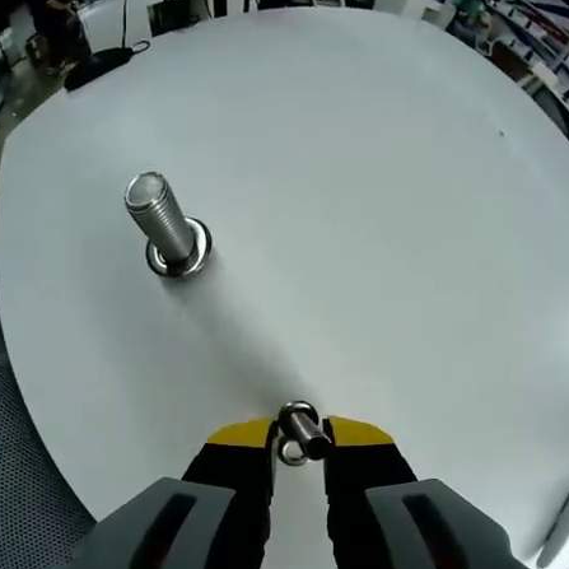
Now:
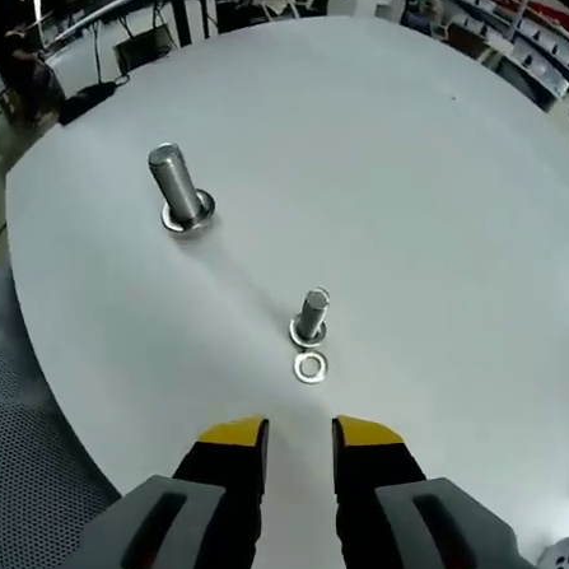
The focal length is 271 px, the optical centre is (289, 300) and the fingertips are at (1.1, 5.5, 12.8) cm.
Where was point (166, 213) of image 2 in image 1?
[153, 253]
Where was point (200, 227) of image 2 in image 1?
[192, 271]
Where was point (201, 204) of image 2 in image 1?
[195, 244]
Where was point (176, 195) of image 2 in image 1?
[163, 239]
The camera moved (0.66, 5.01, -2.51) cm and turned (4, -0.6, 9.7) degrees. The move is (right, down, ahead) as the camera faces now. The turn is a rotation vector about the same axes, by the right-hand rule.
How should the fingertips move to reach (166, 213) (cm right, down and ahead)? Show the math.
Match in image 1: (153, 253)
Lens distortion: too large to triangulate
Estimated depth ≈ 16.0 cm
Right of the camera ≈ -8.3 cm
Down from the camera ≈ -5.8 cm
Offset = (right, down, depth) − fingertips = (-8.3, -5.8, 16.0) − (1.1, 5.5, 12.8) = (-9.4, -11.3, 3.2) cm
Between the fingers? no
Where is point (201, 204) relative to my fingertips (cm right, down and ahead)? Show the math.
Match in image 1: (195, 244)
Lens distortion: too large to triangulate
Estimated depth ≈ 16.1 cm
Right of the camera ≈ -5.7 cm
Down from the camera ≈ -6.2 cm
Offset = (right, down, depth) − fingertips = (-5.7, -6.2, 16.1) − (1.1, 5.5, 12.8) = (-6.8, -11.7, 3.3) cm
Between the fingers? no
